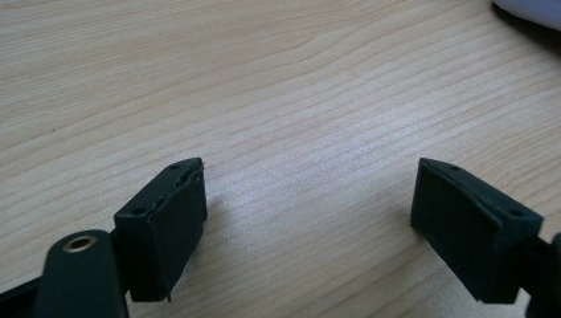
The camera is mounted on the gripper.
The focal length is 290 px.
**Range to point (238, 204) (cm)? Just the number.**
10.7

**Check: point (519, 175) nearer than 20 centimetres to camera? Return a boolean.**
true

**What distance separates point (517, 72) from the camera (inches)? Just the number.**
5.5

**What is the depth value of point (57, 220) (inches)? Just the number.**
4.1

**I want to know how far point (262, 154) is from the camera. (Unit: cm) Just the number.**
11.8

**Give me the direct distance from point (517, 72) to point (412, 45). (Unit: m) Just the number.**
0.051

